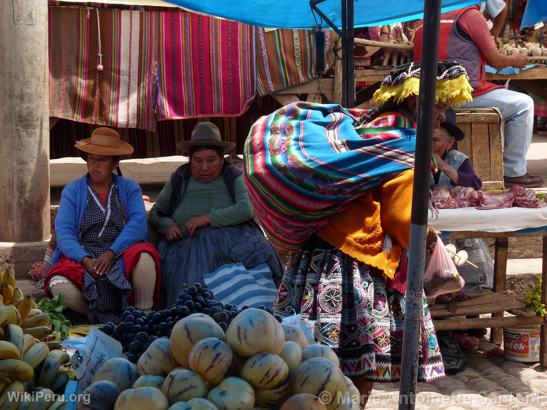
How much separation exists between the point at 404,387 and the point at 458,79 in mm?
1357

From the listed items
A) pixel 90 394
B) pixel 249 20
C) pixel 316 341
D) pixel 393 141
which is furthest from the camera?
pixel 249 20

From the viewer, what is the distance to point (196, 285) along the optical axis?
182 cm

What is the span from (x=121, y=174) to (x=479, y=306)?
436 cm

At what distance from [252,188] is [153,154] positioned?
4.13 meters

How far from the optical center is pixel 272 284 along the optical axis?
12.3ft

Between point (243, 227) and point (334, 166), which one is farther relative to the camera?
point (243, 227)

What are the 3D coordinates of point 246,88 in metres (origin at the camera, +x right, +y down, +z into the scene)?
(-0.26, -1.13, 5.33)

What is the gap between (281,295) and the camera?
101 inches

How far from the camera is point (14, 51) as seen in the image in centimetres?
414

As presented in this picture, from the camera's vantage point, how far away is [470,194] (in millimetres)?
3621

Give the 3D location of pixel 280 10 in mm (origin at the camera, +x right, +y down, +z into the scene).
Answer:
(56, -1539, 4332)

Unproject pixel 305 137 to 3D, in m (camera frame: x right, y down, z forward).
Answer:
(0.14, -0.30, 2.43)

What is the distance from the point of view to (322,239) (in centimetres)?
251

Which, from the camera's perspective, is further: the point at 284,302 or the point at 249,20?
the point at 249,20

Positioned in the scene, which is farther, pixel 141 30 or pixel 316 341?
pixel 141 30

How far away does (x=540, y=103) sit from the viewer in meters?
9.05

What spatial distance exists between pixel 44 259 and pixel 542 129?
11.1 metres

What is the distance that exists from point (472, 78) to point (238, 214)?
2732 mm

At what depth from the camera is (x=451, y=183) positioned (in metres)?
4.00

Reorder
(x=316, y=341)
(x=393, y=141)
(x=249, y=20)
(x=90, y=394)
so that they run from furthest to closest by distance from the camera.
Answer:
1. (x=249, y=20)
2. (x=393, y=141)
3. (x=316, y=341)
4. (x=90, y=394)

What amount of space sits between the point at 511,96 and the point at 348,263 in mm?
3776

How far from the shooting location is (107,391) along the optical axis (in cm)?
117
